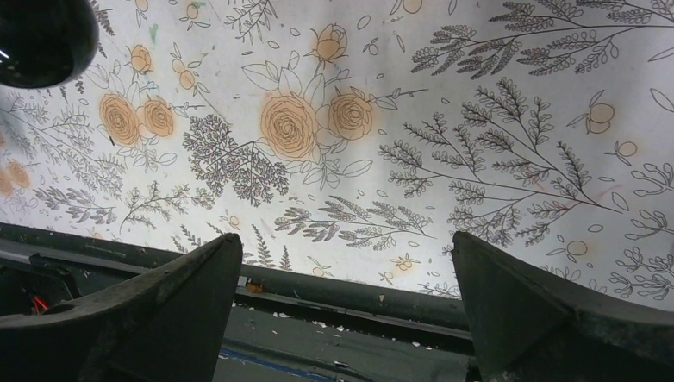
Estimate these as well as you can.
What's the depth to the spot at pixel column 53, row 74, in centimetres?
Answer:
9.1
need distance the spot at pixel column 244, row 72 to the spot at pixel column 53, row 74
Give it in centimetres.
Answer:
14.2
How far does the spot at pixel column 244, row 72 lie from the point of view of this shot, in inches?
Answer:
8.9
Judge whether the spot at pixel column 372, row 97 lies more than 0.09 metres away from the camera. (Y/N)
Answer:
Y
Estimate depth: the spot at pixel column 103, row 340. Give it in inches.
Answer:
2.7
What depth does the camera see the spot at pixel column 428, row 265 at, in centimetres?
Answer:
22.7
